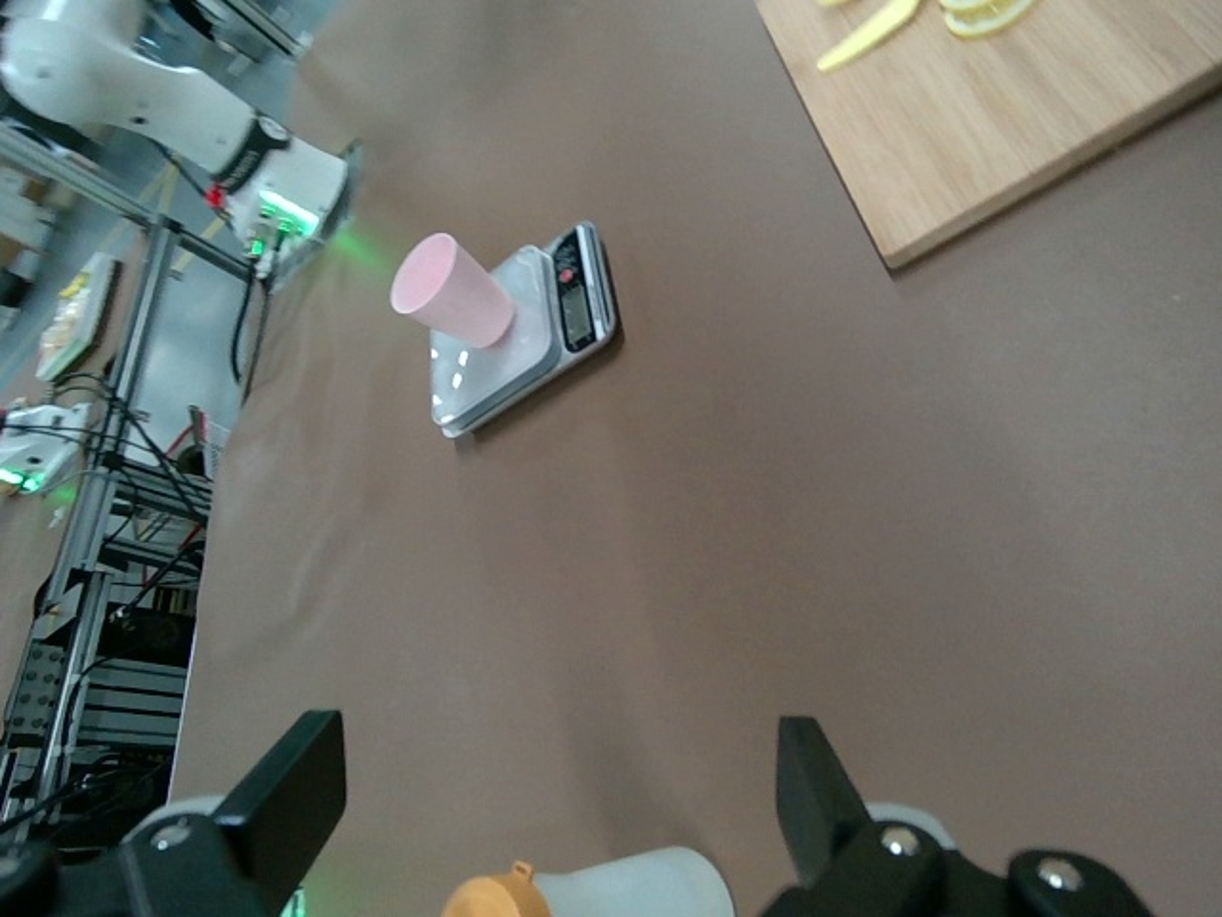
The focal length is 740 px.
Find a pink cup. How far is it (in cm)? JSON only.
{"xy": [443, 287], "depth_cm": 58.6}
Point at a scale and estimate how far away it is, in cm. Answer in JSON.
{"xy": [558, 285], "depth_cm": 66.0}
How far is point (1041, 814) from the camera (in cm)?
32.8
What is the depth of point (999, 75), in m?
0.464
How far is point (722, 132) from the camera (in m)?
0.632
